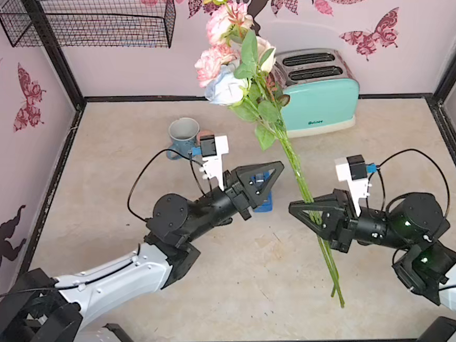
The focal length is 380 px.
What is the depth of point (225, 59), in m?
0.580
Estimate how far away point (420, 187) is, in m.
1.025
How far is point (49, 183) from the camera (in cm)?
109.2
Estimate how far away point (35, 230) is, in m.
0.998
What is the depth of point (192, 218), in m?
0.564
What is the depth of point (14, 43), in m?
0.871
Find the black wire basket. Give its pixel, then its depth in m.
(31, 16), 0.980 m
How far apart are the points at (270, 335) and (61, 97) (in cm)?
90.9
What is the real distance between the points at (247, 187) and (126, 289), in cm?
23.9
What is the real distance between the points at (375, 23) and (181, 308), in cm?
90.8
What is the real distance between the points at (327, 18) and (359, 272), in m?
0.675
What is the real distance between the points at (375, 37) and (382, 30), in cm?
2.7
